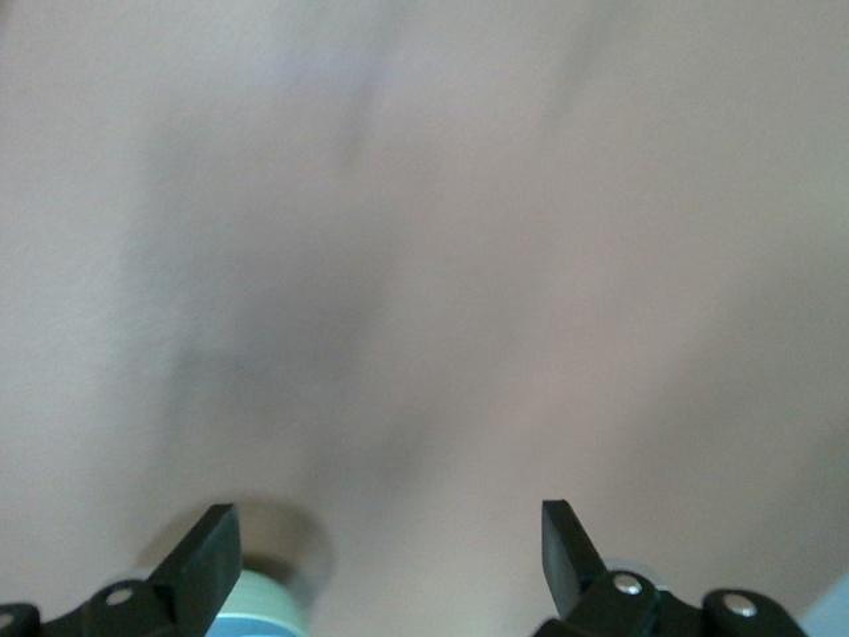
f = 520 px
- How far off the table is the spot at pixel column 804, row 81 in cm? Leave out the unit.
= 0.0
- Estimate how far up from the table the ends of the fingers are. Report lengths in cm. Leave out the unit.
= 13.8
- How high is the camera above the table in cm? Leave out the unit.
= 25.3
